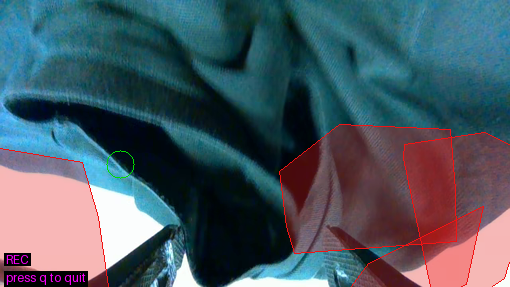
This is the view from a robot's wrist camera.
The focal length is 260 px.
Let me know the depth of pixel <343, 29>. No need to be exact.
4in
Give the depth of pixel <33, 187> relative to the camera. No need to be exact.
9in
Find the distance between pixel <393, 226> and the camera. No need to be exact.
5in
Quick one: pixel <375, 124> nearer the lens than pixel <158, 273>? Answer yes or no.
no
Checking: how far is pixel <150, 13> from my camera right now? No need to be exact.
4in
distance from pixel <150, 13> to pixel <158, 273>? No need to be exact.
4in
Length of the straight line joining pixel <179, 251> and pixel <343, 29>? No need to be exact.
4in
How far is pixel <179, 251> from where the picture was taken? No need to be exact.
4in
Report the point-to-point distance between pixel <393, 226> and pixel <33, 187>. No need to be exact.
12in
